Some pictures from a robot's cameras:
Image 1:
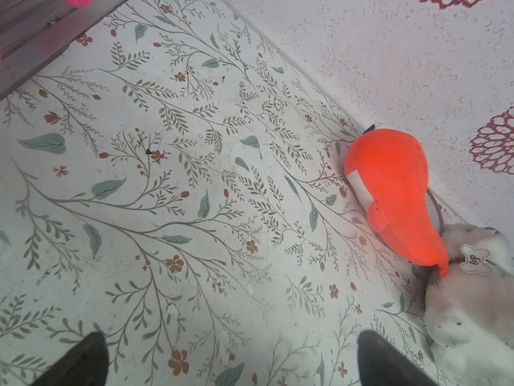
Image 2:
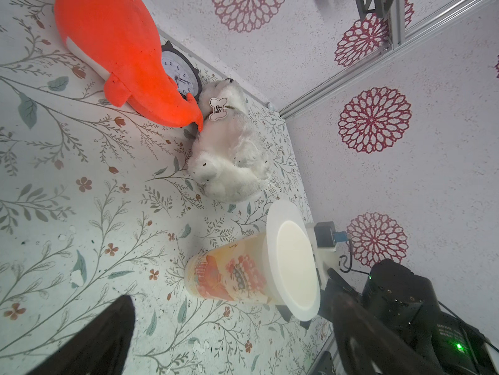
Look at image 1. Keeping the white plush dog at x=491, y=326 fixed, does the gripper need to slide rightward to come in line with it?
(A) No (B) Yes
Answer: B
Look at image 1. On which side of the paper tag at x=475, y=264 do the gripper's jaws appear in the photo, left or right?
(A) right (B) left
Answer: B
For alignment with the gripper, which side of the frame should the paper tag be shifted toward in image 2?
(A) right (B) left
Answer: A
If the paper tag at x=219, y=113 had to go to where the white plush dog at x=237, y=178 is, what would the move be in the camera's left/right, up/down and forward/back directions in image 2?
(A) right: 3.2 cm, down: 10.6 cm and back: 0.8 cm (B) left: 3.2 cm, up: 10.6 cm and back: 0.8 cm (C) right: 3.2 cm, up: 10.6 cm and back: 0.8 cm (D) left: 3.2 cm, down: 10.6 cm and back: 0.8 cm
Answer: A
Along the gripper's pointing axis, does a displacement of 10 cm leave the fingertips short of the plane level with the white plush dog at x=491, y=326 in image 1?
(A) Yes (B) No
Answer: A
